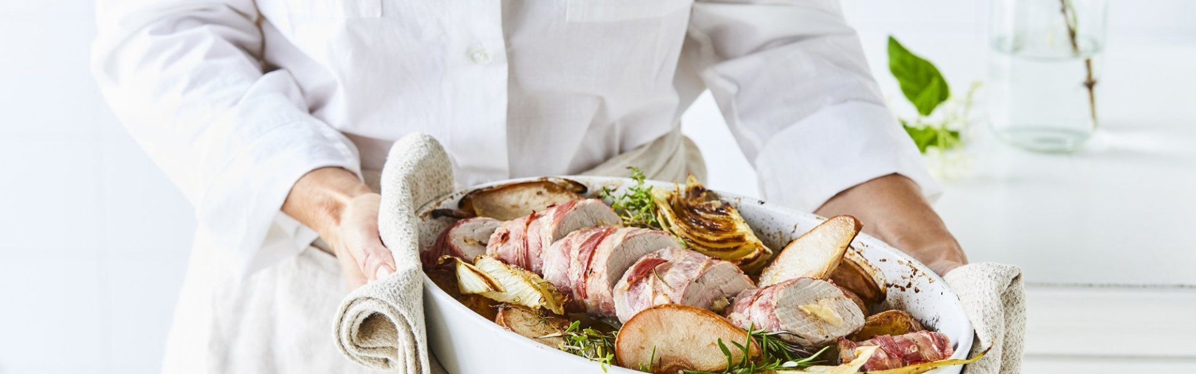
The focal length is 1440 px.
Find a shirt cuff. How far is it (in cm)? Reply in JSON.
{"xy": [837, 155], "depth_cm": 111.9}
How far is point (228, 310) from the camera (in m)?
1.189
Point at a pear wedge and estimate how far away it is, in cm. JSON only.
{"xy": [813, 252], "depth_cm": 85.7}
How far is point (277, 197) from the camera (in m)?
1.078
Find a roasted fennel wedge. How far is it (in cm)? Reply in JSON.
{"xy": [711, 225], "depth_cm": 92.3}
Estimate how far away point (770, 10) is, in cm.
121.9
